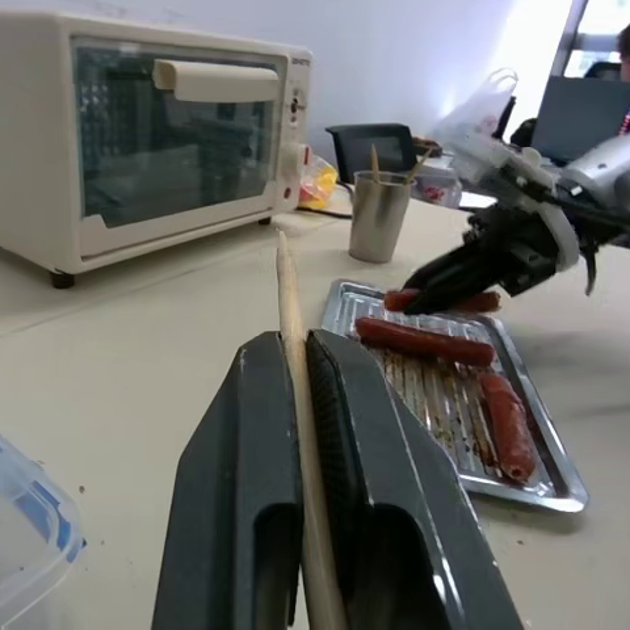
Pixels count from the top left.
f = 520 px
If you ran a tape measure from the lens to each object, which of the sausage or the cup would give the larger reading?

The cup.

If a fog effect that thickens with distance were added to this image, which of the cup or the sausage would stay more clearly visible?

The sausage.

